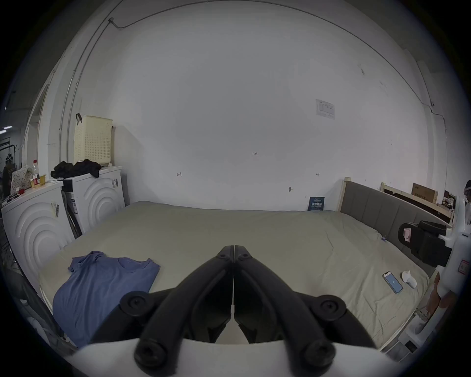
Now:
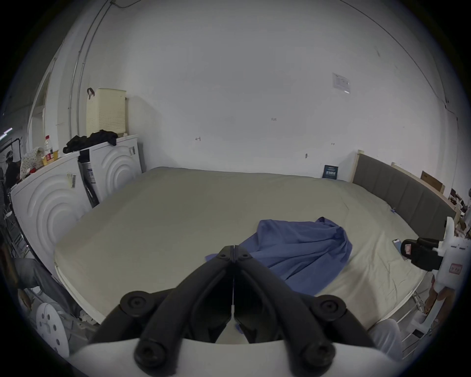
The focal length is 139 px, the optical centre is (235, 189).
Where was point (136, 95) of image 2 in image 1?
[121, 125]
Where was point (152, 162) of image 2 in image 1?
[135, 195]
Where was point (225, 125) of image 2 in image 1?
[205, 161]
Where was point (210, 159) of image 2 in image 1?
[191, 195]
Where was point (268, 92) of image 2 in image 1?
[248, 126]
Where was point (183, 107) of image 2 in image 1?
[164, 141]
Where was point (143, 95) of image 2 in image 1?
[128, 125]
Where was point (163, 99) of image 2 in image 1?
[146, 132]
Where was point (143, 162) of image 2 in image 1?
[126, 194]
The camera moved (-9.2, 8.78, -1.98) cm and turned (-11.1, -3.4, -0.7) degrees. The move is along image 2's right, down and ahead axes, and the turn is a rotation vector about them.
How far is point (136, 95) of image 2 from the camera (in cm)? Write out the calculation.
In image 1: (121, 125)
Lens distortion: too large to triangulate
Depth ≈ 94.8 cm
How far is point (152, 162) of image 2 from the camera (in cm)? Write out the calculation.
In image 1: (135, 195)
Lens distortion: too large to triangulate
Depth ≈ 124.3 cm
